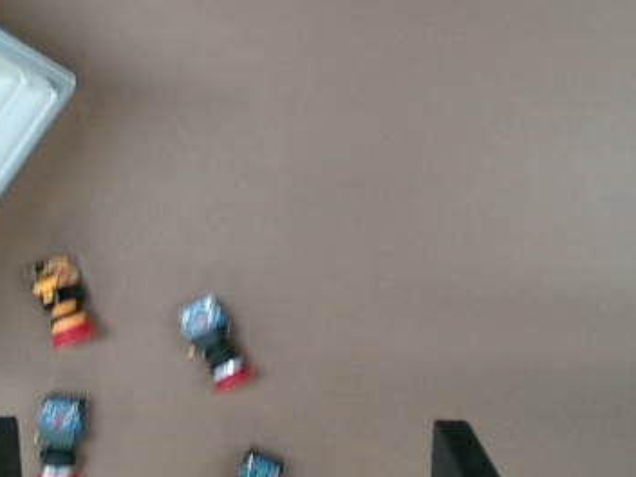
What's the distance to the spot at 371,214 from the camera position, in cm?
Roughly 62.5 cm.
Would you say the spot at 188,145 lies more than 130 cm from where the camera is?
No.
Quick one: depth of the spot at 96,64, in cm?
Roughly 61.9 cm.
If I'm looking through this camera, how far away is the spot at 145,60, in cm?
Roughly 61.9 cm.
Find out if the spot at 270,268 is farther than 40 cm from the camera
Yes.
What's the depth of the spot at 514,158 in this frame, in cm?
Roughly 62.5 cm.
